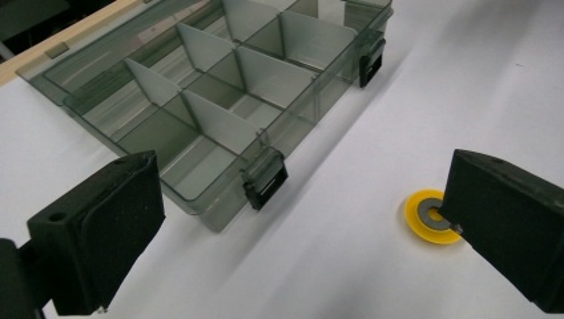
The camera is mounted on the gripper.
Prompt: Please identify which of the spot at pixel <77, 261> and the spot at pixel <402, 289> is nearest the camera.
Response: the spot at pixel <77, 261>

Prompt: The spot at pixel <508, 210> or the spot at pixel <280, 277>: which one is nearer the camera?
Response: the spot at pixel <508, 210>

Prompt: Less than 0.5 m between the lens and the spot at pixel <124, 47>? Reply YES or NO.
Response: YES

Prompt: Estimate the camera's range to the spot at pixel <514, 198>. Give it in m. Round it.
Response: roughly 0.07 m

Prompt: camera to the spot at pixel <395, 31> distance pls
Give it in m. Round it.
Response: roughly 0.25 m

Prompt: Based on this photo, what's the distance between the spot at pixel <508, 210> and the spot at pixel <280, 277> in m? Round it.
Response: roughly 0.10 m

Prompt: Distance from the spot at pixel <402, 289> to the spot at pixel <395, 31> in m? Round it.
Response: roughly 0.21 m

